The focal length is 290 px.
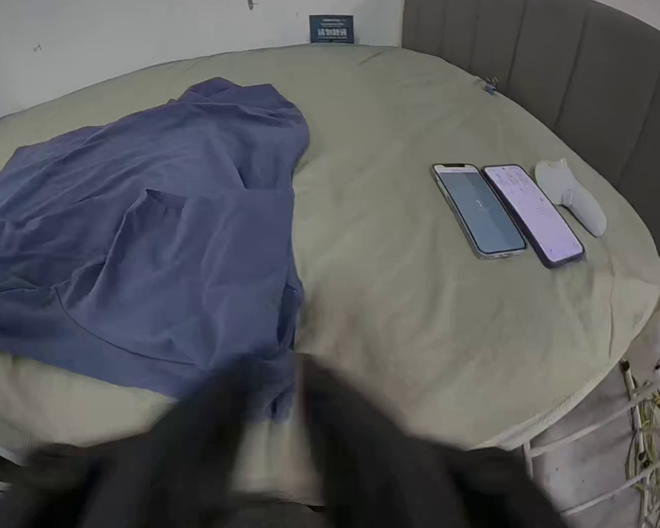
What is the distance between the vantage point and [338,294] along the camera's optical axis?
22.7cm

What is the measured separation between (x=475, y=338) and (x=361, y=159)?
0.239 metres

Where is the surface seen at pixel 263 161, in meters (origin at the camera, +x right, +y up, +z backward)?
(-0.076, 0.120, -0.313)

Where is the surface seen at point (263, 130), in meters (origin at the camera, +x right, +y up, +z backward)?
(-0.086, 0.180, -0.348)

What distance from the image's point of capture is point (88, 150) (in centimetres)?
32.2

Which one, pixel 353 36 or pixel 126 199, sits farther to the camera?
pixel 353 36

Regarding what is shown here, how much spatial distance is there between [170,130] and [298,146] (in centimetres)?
21.3

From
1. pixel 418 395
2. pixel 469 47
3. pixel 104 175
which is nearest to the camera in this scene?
pixel 418 395

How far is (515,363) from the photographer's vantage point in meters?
0.200

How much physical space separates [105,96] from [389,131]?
815mm

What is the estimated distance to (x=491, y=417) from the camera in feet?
0.574

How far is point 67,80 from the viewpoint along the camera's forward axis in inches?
26.17

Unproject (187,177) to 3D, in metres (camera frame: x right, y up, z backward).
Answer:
(-0.160, 0.098, -0.285)

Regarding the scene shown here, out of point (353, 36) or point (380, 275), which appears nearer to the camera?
point (380, 275)

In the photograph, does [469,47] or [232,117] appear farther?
[469,47]

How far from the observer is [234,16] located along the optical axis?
2.426 feet

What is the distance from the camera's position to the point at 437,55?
2.197 ft

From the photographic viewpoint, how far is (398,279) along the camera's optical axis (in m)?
0.240

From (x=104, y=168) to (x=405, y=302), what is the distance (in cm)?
41.0

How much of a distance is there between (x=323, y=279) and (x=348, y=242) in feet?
0.151

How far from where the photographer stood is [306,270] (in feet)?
0.780

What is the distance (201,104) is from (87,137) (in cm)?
23.4

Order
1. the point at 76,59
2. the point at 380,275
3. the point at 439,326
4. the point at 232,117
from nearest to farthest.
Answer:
the point at 439,326 → the point at 380,275 → the point at 232,117 → the point at 76,59
